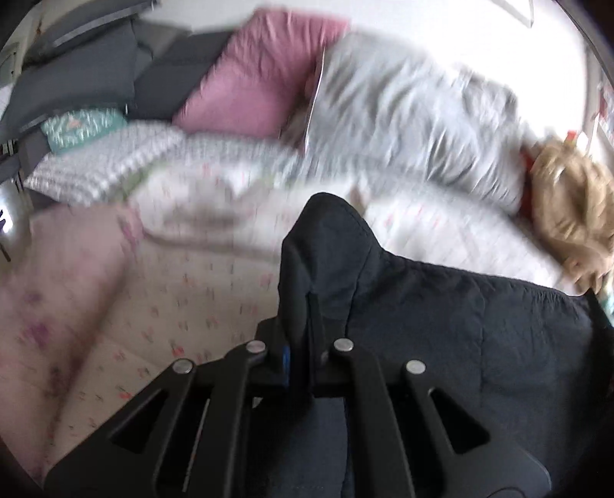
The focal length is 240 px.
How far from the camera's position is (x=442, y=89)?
486 millimetres

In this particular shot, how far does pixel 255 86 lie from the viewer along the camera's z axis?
0.63 metres

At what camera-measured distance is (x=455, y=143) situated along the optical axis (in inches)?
18.65

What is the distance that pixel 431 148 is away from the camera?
1.598ft

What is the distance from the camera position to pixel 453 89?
488 mm

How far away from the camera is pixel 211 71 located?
61.5cm

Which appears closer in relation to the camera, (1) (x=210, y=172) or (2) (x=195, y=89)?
(1) (x=210, y=172)

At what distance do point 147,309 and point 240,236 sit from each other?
0.454 feet

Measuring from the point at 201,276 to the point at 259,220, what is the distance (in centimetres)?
9.8

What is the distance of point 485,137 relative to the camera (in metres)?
0.48

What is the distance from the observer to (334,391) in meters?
0.07

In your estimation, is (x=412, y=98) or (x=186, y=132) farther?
(x=186, y=132)

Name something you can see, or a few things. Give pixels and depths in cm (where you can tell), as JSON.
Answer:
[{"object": "large dark navy garment", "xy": [460, 337]}, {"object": "pink pillow", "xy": [261, 72], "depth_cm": 61.4}]

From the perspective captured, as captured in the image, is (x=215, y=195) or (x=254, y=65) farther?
(x=254, y=65)

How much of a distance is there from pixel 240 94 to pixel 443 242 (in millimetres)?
697

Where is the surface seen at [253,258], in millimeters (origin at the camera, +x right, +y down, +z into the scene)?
(-54, 16, 273)

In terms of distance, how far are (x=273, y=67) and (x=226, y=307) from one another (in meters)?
0.74

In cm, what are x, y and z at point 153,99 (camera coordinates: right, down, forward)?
(-55.3, -55.2, 63.7)
